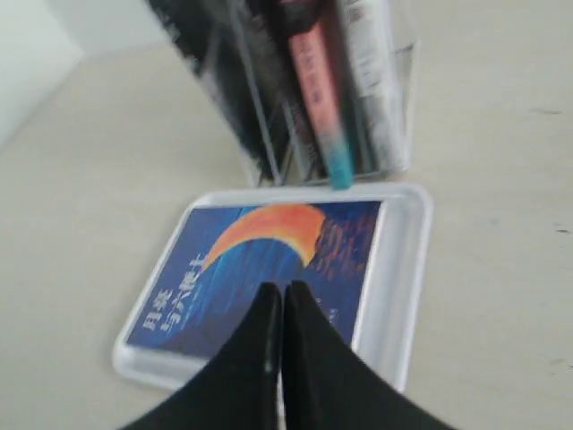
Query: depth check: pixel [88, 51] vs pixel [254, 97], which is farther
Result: pixel [88, 51]
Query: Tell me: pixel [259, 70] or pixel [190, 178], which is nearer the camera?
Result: pixel [259, 70]
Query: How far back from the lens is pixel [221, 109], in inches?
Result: 16.1
